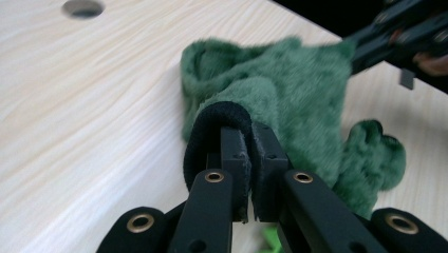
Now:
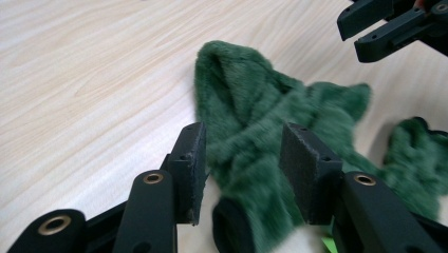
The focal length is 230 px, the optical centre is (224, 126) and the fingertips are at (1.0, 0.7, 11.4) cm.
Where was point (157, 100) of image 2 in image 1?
[97, 118]
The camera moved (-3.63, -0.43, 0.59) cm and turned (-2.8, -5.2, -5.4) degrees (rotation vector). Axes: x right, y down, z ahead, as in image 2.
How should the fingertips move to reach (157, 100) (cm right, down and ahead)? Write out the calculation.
Same point in image 1: (97, 118)
Lens distortion: small
With the camera's turn undone = (97, 118) rotated by (2.8, 5.2, 5.4) degrees = (124, 97)
Disparity in x = 124 − 157 = -33 px
Pixels from centre = 124 − 224 = -100 px
Depth = (focal length × move right − pixels from centre × move ahead) / disparity = (230 × (-3.63) − (-100) × 0.59) / (-33) = (-834.9 − (-59)) / (-33) = -775.9 / (-33) = 23.5 cm
Right of the camera = (x − centre x) × depth / focal length = (157 − 224) × 23.5 / 230 = -6.8 cm
Down from the camera = (y − centre y) × depth / focal length = (100 − 126) × 23.5 / 230 = -2.7 cm
From the fingertips = (right, down, depth) − fingertips = (-6.8, -2.7, 23.5) − (1.0, 0.7, 11.4) = (-7.8, -3.4, 12.1) cm
Would the fingertips close on that exact spot? no
